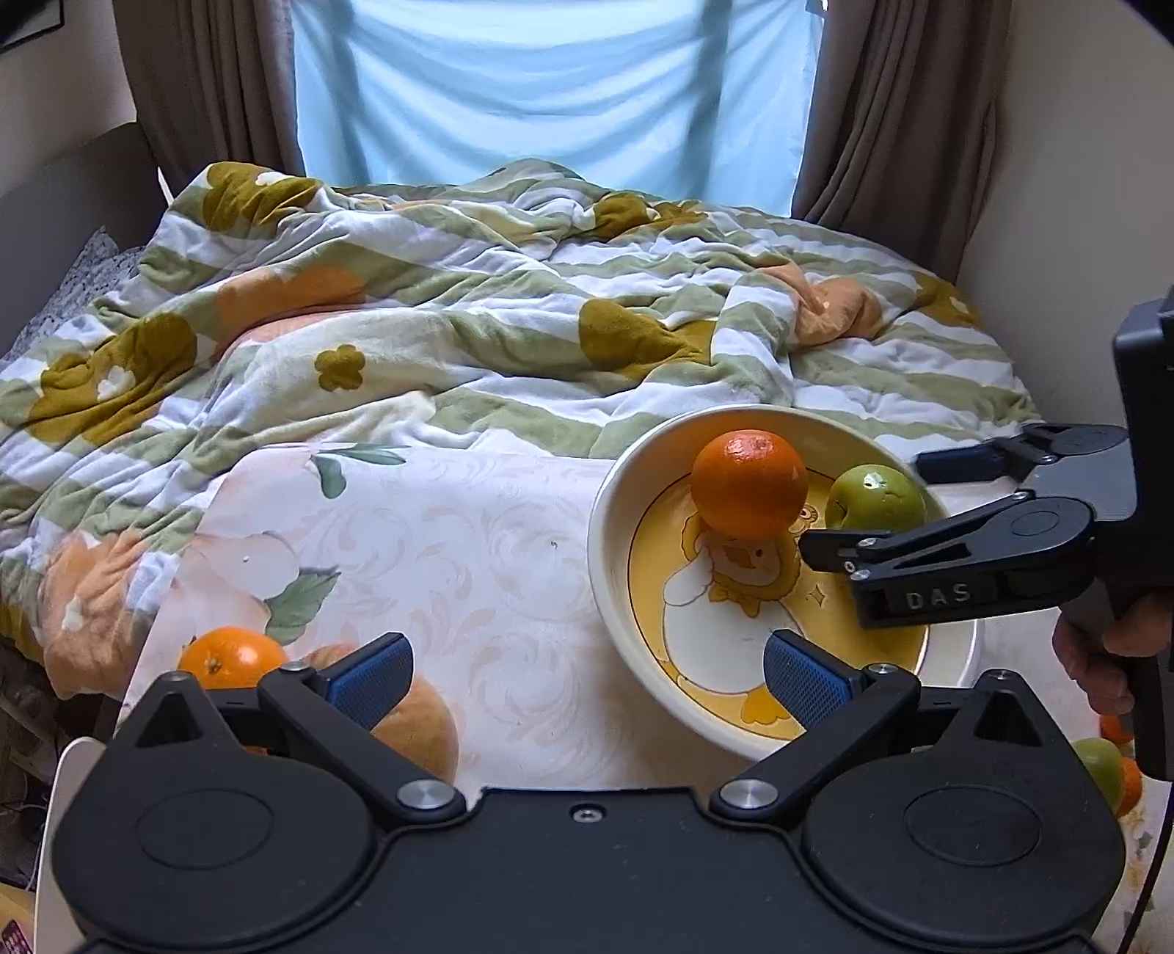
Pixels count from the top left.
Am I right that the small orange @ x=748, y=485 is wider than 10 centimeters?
no
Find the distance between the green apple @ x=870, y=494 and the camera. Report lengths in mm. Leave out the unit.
226
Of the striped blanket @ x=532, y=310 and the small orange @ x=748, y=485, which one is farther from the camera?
striped blanket
